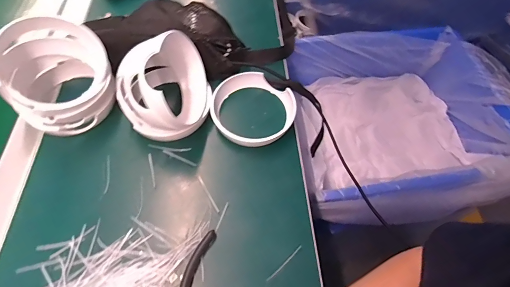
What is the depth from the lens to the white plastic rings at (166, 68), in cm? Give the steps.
Edge pixels: (168, 30), (167, 141)
Real span parallel to the image plane ≈ 14.3 cm
Span in the image = sqrt((168 - 167)^2 + (141 - 30)^2) = 111 px
Focal length ≈ 320 px
Distance from the camera = focal length * real span / span in the image = 320 * 14.3 / 111 = 41.2 cm
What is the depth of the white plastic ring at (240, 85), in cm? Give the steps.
Edge pixels: (210, 109), (296, 109)
Real span parallel to the image plane ≈ 12.3 cm
Span in the image = 296 - 210 = 86 px
Distance from the camera = focal length * real span / span in the image = 320 * 12.3 / 86 = 45.8 cm
